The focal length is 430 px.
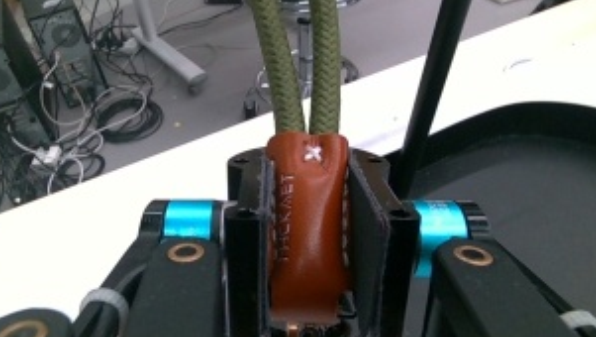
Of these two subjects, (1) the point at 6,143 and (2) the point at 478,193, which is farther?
(1) the point at 6,143

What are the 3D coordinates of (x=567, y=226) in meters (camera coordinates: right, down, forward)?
(0.159, 0.035, 0.267)

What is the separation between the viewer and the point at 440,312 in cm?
7.4

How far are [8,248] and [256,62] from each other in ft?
4.812

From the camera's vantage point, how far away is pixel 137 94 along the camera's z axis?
150.1 centimetres

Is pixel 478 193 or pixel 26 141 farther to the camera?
pixel 26 141

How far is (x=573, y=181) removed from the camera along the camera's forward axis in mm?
292

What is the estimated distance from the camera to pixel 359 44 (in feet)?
5.601

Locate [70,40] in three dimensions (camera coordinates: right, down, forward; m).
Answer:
(-0.732, -0.411, 1.320)

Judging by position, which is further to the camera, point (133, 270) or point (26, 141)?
point (26, 141)

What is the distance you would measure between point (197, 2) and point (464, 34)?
123.1cm

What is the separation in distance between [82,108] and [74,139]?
176mm

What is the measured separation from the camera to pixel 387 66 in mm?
1587

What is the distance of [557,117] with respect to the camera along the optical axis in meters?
0.308

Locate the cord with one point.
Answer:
(327, 34)

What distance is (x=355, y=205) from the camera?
3.56 inches

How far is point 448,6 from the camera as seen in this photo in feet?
0.622

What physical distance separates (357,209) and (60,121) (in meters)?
1.586
